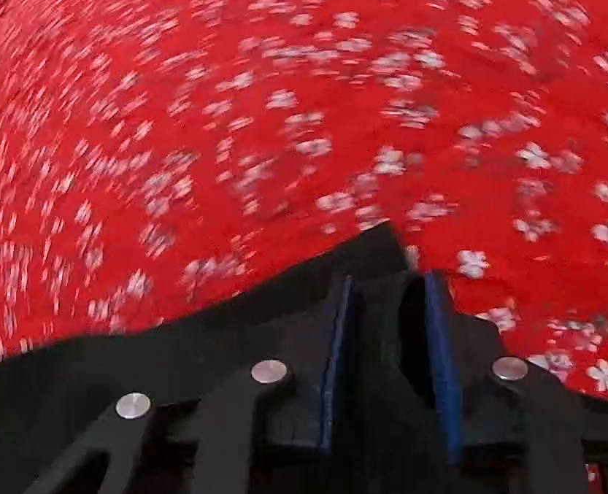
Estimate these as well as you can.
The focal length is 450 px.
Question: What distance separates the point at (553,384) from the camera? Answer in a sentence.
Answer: Measured from the camera, the point at (553,384) is 0.069 meters away.

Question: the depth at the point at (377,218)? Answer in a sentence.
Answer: The z-distance from the camera to the point at (377,218) is 0.159 meters.

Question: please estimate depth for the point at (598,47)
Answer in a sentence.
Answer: The z-distance from the camera to the point at (598,47) is 0.141 meters.

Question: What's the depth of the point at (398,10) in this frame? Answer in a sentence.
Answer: The point at (398,10) is at a depth of 0.192 meters.

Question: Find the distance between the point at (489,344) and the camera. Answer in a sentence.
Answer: The point at (489,344) appears at a camera distance of 0.085 meters.

